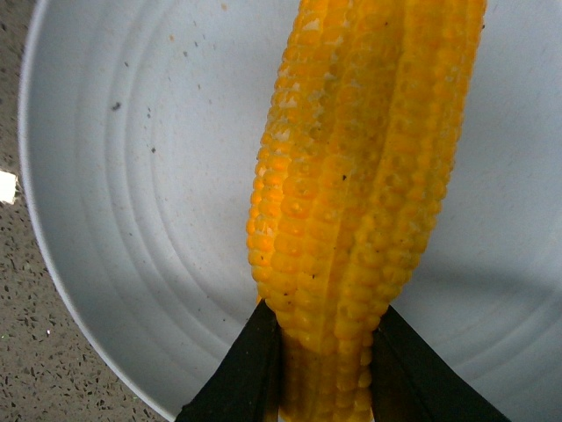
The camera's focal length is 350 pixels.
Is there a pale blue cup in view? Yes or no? No
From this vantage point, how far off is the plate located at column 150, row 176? 13.0 cm
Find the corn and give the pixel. column 360, row 176
